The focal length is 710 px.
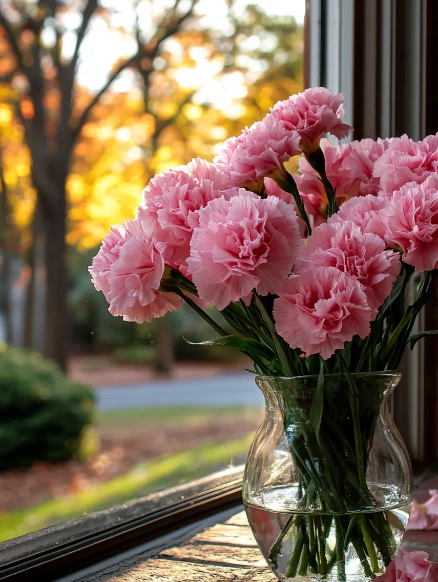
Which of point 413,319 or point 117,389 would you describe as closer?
point 413,319

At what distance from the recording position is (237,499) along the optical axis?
1.13 metres

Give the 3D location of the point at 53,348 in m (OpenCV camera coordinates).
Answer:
(-1.05, 0.36, 4.46)

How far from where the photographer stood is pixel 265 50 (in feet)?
17.7

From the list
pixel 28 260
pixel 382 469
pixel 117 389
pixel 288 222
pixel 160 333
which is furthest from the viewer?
pixel 117 389

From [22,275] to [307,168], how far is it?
445 centimetres

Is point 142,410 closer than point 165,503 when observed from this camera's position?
No

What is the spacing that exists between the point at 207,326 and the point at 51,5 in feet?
10.4

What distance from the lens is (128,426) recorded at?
19.8 feet

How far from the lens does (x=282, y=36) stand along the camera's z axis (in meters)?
5.33

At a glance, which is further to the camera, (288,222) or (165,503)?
(165,503)

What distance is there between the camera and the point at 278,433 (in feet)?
2.39

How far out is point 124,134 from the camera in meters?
5.42

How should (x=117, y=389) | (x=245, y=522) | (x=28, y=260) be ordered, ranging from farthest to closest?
1. (x=117, y=389)
2. (x=28, y=260)
3. (x=245, y=522)

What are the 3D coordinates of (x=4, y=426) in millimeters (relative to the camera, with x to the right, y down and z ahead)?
(-1076, 682, 3540)

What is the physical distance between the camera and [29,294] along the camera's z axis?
4.68 meters

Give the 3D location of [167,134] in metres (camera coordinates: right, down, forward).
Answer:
(-0.39, -1.18, 5.37)

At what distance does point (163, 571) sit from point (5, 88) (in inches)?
157

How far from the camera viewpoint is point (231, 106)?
510 centimetres

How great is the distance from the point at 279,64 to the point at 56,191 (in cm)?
209

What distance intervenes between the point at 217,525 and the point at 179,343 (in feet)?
21.4

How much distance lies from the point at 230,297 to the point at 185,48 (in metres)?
5.39

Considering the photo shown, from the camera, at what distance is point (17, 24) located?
14.7 ft
